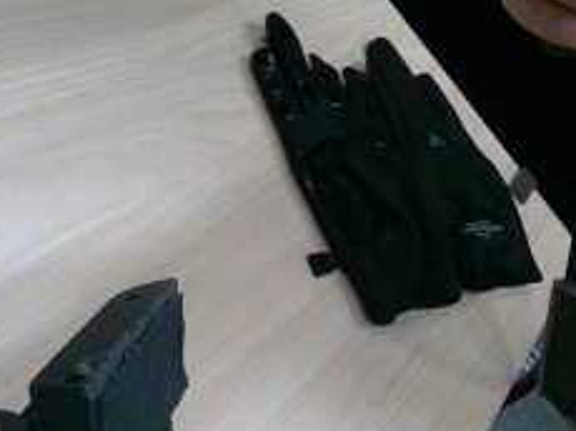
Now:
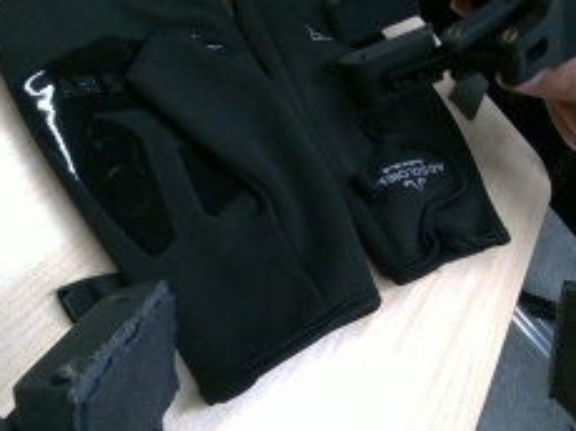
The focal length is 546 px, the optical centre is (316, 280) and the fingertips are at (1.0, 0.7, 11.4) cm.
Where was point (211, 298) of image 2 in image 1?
[378, 271]
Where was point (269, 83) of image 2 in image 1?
[407, 167]
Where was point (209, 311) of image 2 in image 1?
[378, 277]
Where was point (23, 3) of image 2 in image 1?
[299, 119]
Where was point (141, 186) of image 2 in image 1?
[346, 213]
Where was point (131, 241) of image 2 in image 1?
[343, 237]
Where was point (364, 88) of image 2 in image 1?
[458, 175]
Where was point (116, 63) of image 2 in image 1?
[336, 150]
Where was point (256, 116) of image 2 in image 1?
[400, 185]
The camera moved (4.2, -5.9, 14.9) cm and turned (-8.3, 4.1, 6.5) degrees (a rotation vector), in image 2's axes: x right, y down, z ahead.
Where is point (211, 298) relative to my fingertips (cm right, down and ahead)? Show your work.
Match in image 1: (378, 271)
Lens distortion: small
Without the rotation = (378, 271) rotated by (8.3, -4.1, -6.5) degrees = (333, 187)
Parallax in x = 333 - 211 = 122 px
Pixels from centre = 333 - 316 = 17 px
Depth = (focal length * move right - pixels from centre * move ahead) / parallax = (546 * 4.2 - 17 * 14.9) / 122 = (2293.2 - 253.3) / 122 = 2039.9 / 122 = 16.7 cm
Right of the camera = (x - centre x) * depth / focal length = (211 - 316) * 16.7 / 546 = -3.2 cm
Down from the camera = (y - centre y) * depth / focal length = (298 - 280) * 16.7 / 546 = 0.6 cm
From the fingertips = (right, down, depth) - fingertips = (-3.2, 0.6, 16.7) - (1.0, 0.7, 11.4) = (-4.2, -0.1, 5.3) cm
Is that point where the fingertips would close? no
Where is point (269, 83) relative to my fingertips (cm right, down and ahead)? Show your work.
Match in image 1: (407, 167)
Lens distortion: small
Without the rotation = (407, 167) rotated by (8.3, -4.1, -6.5) degrees = (352, 75)
Parallax in x = 352 - 269 = 83 px
Pixels from centre = 352 - 316 = 36 px
Depth = (focal length * move right - pixels from centre * move ahead) / parallax = (546 * 4.2 - 36 * 14.9) / 83 = (2293.2 - 536.4) / 83 = 1756.8 / 83 = 21.2 cm
Right of the camera = (x - centre x) * depth / focal length = (269 - 316) * 21.2 / 546 = -1.8 cm
Down from the camera = (y - centre y) * depth / focal length = (83 - 280) * 21.2 / 546 = -7.6 cm
From the fingertips = (right, down, depth) - fingertips = (-1.8, -7.6, 21.2) - (1.0, 0.7, 11.4) = (-2.8, -8.3, 9.8) cm
Is that point where the fingertips would close? no
